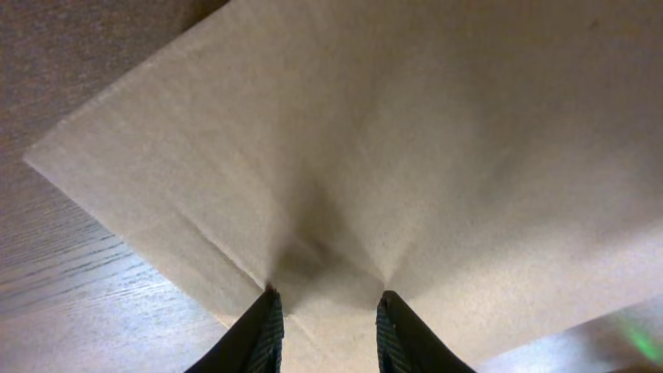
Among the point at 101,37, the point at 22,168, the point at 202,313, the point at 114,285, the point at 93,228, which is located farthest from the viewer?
the point at 202,313

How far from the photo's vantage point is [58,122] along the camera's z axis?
16.1cm

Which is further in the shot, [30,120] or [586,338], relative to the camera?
[586,338]

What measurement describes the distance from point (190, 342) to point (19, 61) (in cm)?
20.8

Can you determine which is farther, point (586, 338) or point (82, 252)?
point (586, 338)

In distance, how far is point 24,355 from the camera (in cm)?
24.8

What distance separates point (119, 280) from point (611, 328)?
1.310 ft

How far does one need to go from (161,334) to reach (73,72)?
18.9 centimetres

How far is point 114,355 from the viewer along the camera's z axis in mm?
257

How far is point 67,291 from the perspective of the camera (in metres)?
0.219

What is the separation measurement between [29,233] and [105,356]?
4.79 inches

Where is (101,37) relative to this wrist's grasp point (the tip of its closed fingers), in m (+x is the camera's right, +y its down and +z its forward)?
(-0.100, -0.099, 0.050)

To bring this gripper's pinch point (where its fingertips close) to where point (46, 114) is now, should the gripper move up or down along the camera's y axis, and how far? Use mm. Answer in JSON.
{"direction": "up", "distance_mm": 69}

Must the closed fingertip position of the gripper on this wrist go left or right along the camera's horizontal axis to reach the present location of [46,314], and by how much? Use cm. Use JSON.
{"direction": "left", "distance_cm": 19.5}

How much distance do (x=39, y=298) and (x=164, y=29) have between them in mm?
200

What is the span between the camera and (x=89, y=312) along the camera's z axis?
231 mm

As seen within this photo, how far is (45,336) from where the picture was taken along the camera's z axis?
0.239 meters

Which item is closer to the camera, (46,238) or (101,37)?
(101,37)

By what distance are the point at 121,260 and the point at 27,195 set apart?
61 mm

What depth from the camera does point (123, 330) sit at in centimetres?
24.2

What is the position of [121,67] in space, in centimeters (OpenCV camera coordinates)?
(-9.6, -5.5, 15.2)

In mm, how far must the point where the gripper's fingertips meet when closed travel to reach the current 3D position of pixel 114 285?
192

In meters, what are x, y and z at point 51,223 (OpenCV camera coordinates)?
(-0.162, 0.021, 0.191)

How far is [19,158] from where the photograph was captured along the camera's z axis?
0.170 m

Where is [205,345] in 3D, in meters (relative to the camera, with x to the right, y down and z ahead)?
(-0.098, 0.123, 0.259)

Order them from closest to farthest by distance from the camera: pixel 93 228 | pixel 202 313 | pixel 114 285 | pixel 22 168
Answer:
pixel 22 168 → pixel 93 228 → pixel 114 285 → pixel 202 313

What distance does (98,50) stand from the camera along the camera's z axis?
0.148 m
